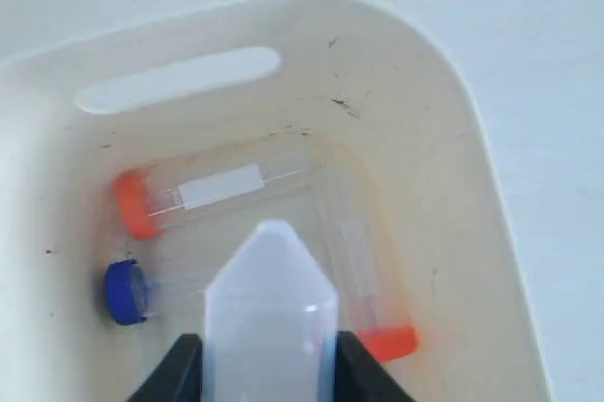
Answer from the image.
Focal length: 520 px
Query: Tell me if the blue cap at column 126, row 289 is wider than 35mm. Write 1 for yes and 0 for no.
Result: 0
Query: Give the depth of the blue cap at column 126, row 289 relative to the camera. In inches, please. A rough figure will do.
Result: approximately 10in
